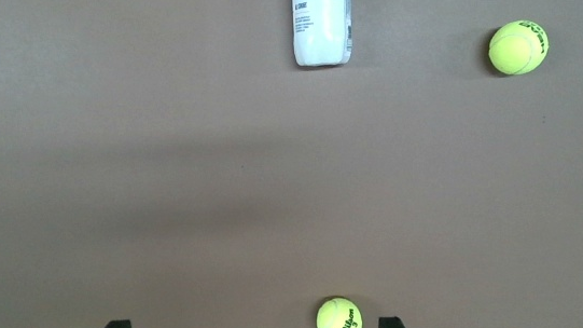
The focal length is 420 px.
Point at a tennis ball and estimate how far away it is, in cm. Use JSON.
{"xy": [519, 45], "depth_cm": 51.0}
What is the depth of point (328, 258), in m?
0.65
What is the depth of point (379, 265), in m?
0.64
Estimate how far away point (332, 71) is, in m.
0.58
